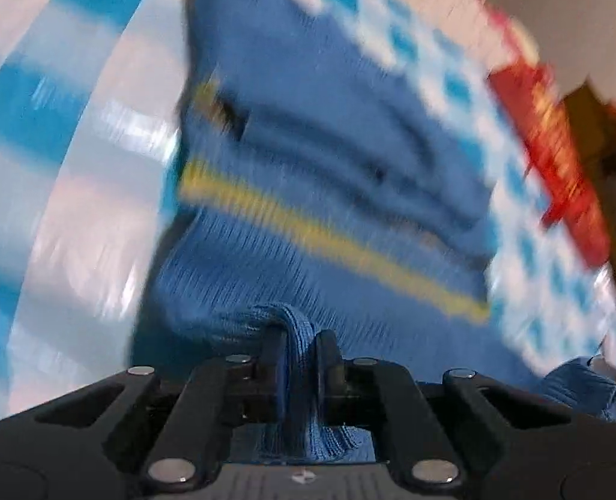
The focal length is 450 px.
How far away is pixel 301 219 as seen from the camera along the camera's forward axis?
0.29m

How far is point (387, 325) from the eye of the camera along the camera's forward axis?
0.28m

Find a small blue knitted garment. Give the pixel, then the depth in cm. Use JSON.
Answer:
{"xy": [316, 154], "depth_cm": 31.0}

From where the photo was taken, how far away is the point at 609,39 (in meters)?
1.90

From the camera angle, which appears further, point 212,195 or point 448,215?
point 448,215

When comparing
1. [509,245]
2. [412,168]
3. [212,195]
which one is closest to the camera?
[212,195]

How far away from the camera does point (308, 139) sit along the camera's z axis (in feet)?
1.02

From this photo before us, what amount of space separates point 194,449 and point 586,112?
6.312 ft

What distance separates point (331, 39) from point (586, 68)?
2.36 meters

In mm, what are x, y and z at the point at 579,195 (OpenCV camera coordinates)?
(612, -118, 876)

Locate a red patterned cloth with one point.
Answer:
[562, 154]

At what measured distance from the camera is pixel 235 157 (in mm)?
273

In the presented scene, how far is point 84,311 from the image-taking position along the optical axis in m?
0.18

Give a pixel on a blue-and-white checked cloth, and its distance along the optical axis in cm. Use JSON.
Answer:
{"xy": [17, 106], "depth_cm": 18.6}

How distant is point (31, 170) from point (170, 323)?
3.92 inches

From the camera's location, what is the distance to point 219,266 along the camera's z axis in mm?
219

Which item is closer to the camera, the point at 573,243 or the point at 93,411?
the point at 93,411

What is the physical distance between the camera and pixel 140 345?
0.633ft

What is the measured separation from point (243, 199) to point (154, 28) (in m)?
0.14

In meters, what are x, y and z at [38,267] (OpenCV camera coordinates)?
(-0.118, 0.009, 0.171)
